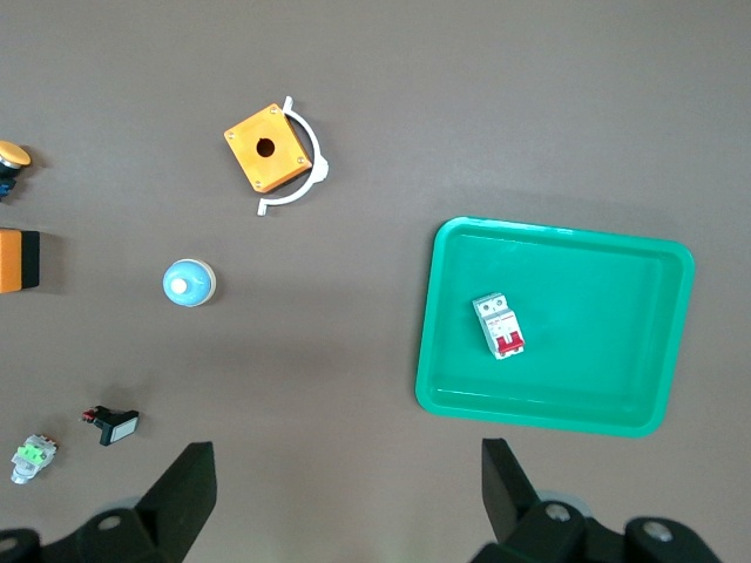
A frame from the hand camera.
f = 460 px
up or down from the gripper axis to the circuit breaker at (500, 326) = Down.
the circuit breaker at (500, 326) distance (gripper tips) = 41cm.
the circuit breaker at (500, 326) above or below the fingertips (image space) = Above.
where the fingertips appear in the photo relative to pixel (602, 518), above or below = Above.
